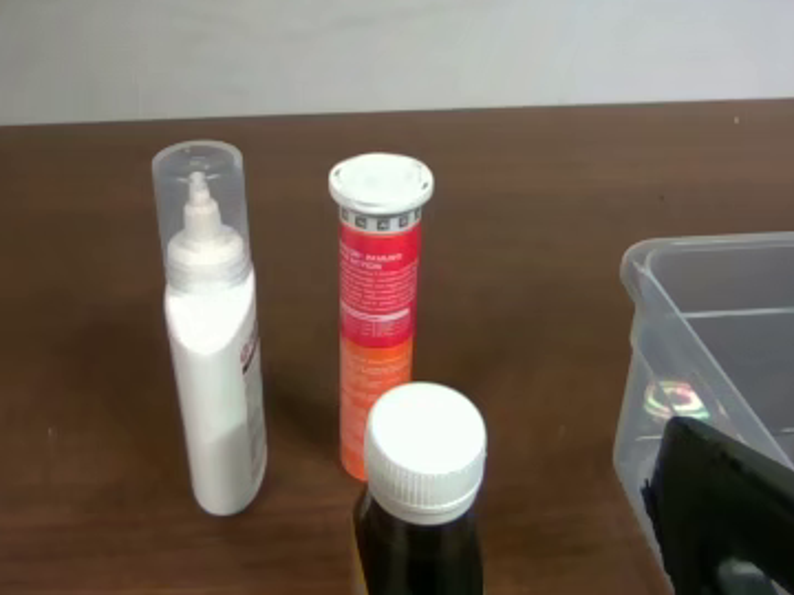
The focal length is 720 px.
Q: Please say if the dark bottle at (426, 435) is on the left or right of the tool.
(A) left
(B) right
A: (B) right
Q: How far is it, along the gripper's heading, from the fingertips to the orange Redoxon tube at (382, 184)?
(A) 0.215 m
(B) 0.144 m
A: (B) 0.144 m
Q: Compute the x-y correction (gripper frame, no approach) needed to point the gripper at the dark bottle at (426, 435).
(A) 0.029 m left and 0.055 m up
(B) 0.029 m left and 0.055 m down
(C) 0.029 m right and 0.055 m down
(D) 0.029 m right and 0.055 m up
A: (C) 0.029 m right and 0.055 m down
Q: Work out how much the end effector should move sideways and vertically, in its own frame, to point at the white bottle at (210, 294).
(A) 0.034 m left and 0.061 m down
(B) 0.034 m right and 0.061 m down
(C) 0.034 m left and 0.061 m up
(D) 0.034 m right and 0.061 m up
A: (A) 0.034 m left and 0.061 m down
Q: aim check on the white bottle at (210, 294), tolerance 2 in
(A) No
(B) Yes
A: (A) No
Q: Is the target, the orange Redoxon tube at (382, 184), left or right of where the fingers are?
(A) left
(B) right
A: (B) right
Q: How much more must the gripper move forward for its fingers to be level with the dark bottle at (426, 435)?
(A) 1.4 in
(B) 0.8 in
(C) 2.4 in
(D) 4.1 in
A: (C) 2.4 in
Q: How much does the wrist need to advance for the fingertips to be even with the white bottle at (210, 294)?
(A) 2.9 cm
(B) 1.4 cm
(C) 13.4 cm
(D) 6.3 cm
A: (C) 13.4 cm
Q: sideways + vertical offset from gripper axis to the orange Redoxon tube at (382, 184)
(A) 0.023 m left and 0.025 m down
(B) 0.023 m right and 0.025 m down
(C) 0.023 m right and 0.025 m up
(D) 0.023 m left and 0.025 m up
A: (B) 0.023 m right and 0.025 m down
